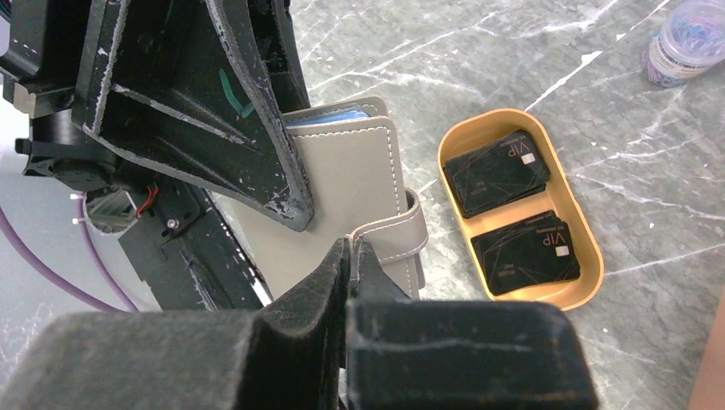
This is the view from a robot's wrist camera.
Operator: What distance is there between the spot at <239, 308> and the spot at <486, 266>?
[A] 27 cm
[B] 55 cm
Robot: A
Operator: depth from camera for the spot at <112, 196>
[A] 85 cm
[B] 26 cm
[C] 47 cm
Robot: C
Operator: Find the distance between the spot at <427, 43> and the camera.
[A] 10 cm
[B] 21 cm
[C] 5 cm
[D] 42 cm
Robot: D
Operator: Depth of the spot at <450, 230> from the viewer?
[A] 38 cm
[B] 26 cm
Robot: A
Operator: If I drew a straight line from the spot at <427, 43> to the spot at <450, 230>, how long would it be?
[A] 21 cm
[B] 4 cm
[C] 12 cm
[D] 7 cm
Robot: A
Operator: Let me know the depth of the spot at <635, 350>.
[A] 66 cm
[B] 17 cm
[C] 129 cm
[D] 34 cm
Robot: D
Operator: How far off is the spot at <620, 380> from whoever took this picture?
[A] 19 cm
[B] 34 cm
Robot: B
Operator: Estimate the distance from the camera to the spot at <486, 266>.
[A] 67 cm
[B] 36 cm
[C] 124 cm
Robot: B
